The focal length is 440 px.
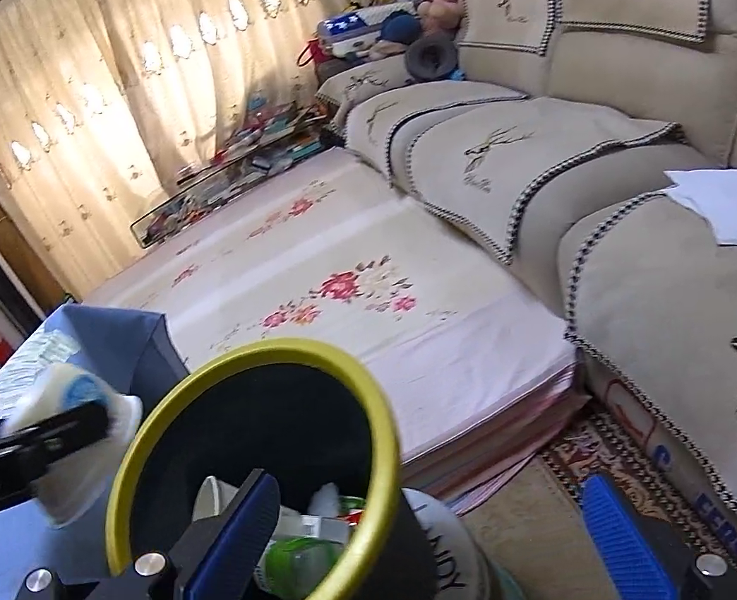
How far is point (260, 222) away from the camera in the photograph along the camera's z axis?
1.85 metres

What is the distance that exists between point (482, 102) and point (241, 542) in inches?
60.20

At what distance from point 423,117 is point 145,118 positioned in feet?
6.37

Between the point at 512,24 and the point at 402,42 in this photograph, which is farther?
the point at 402,42

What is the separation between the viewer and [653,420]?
2.004 ft

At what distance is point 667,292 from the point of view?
0.50m

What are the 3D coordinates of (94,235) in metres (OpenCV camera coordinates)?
(-1.819, -0.483, 2.452)

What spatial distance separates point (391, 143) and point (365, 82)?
61.6 centimetres

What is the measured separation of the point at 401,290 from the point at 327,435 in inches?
30.74

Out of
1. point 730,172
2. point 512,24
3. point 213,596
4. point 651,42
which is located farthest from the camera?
point 512,24

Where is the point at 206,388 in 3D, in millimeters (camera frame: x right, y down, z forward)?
(-133, 67, 331)

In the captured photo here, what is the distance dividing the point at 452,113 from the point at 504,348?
842 mm

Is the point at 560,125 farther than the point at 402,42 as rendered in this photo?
No

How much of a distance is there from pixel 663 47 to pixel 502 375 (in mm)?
957

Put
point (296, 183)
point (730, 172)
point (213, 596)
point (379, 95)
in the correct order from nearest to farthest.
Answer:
point (213, 596) → point (730, 172) → point (379, 95) → point (296, 183)

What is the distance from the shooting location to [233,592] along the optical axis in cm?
7.3

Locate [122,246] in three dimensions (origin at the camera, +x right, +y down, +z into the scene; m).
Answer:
(-1.649, -0.402, 2.565)

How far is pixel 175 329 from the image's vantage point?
4.753 ft

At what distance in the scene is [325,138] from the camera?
91.92 inches

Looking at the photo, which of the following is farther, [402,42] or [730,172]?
[402,42]

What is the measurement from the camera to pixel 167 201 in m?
2.40

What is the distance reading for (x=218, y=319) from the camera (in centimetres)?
136.5

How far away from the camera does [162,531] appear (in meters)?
0.28
